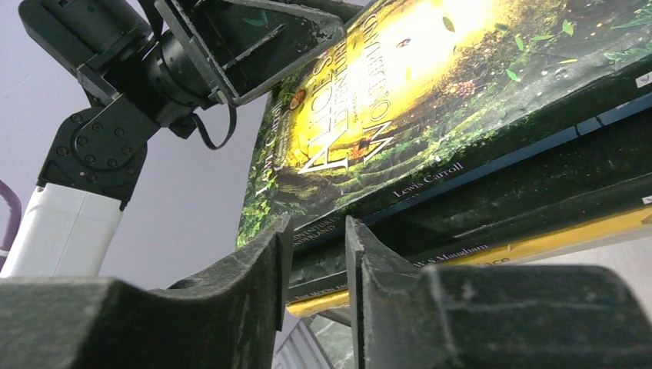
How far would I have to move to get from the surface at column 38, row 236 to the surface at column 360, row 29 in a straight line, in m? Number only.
0.253
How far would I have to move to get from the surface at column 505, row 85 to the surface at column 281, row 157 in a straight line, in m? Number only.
0.126
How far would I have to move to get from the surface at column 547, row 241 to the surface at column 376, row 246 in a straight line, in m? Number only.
0.069
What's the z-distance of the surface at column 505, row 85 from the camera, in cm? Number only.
11.1
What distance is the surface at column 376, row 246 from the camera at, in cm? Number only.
10.5
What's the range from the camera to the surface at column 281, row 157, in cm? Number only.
19.9
